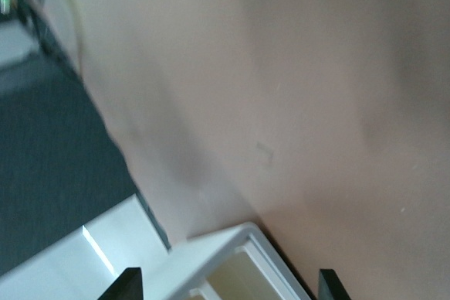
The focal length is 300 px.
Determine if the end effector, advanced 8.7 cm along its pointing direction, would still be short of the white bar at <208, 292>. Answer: Yep
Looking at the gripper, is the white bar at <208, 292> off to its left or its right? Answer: left
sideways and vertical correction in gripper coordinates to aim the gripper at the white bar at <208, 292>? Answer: Left by 3.2 cm, down by 7.5 cm
